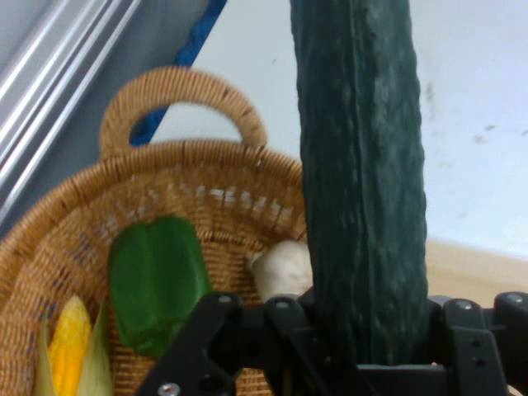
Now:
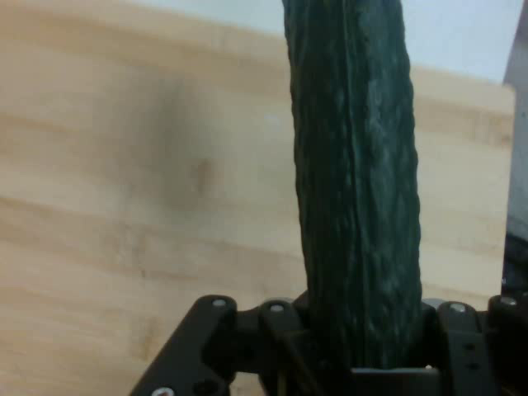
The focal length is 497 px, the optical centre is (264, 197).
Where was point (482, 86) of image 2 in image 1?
out of view
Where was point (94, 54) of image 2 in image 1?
out of view
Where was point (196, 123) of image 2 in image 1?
out of view
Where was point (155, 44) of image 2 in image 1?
out of view
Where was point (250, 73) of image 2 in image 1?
out of view
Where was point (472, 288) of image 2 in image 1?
out of view
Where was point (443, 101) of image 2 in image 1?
out of view
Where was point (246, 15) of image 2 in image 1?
out of view
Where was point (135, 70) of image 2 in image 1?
out of view
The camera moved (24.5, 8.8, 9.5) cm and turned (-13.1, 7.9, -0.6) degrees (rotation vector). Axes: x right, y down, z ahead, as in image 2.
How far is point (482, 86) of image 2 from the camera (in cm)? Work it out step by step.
In image 1: out of view, so can't triangulate
Estimated depth ~ 32.3 cm
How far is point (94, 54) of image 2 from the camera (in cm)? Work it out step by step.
In image 1: out of view, so can't triangulate
Estimated depth ~ 30.1 cm
